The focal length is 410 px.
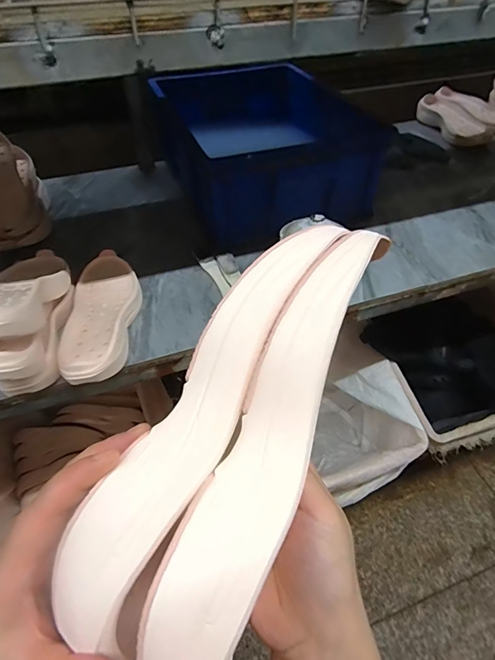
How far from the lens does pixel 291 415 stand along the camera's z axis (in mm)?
194

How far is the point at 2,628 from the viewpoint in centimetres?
18.8

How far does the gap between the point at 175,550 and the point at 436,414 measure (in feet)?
3.742

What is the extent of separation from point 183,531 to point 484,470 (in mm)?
1584

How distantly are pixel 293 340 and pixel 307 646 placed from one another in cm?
15.8

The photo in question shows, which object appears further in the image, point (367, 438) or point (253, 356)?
point (367, 438)

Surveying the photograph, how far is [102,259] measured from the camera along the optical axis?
27.34 inches

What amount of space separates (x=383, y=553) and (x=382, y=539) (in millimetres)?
39

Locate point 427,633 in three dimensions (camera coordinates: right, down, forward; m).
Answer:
(0.491, 0.826, 1.121)

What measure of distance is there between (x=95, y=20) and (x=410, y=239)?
644mm

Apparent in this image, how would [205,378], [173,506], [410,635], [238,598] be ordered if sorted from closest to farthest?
[238,598] < [173,506] < [205,378] < [410,635]

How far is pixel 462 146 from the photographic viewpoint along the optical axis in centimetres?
106.1

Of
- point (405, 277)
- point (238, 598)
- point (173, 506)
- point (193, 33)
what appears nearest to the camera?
point (238, 598)

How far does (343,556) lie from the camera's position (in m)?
0.214

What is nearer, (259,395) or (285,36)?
(259,395)

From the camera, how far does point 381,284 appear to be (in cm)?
69.6

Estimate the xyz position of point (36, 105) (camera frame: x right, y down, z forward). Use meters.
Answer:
(-0.811, -0.863, 1.579)

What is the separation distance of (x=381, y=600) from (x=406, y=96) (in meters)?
1.873

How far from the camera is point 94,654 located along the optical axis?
0.179 m

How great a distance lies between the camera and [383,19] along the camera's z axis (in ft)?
1.234

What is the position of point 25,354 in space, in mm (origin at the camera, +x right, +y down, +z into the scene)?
(-251, 28, 466)

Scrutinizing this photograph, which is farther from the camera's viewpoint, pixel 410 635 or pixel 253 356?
pixel 410 635

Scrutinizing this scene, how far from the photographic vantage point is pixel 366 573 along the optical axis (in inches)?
48.38
